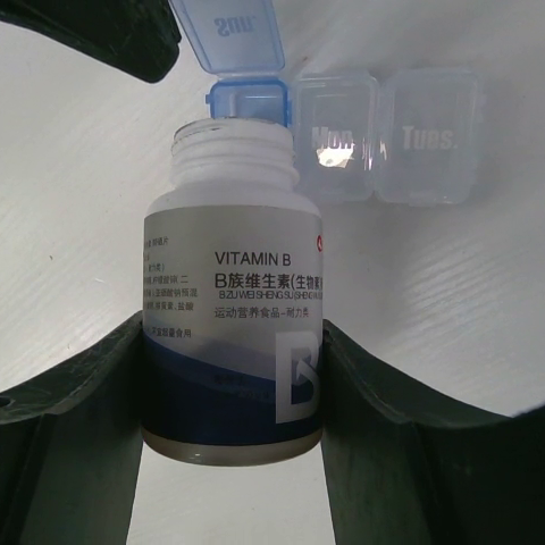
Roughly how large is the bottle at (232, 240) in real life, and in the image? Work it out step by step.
Real size ≈ 8.3 cm
Opposite edges: (231, 465), (234, 118)
Apparent size = √((234 − 231)² + (465 − 118)²) = 347 px
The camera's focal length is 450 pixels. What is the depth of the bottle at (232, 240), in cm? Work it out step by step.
Distance = focal length × real size ÷ apparent size = 450 × 8.3 ÷ 347 = 10.8 cm
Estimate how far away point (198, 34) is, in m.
0.129
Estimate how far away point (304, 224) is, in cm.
11.1
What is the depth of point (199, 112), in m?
0.175
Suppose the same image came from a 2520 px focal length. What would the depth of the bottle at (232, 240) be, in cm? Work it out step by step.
Distance = focal length × real size ÷ apparent size = 2520 × 8.3 ÷ 347 = 60.3 cm
